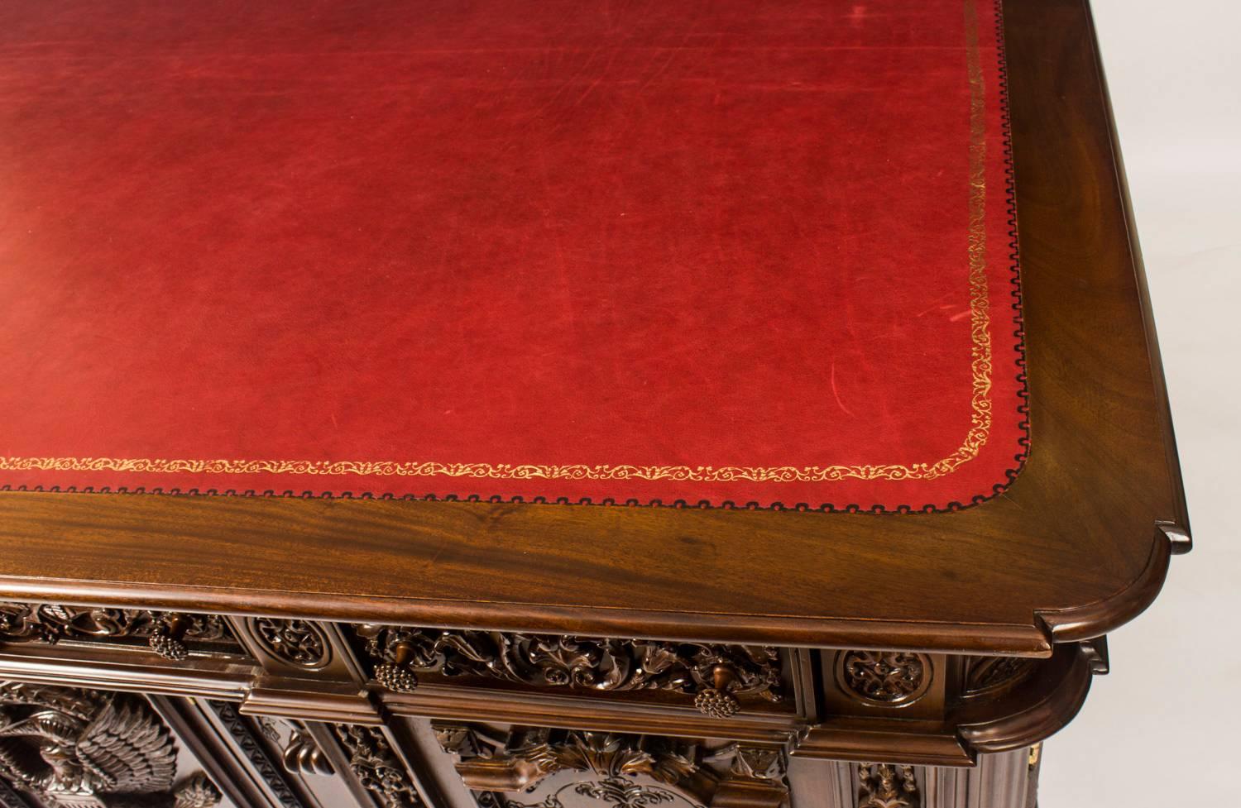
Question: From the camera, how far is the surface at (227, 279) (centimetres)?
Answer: approximately 187.0 centimetres

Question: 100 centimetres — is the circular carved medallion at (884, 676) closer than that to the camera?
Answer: no

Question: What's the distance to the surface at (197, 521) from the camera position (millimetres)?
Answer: approximately 1601 millimetres

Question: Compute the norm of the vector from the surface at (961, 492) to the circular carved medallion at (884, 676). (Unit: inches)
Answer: approximately 6.5 inches

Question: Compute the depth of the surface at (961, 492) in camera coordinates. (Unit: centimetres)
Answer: approximately 149.5 centimetres

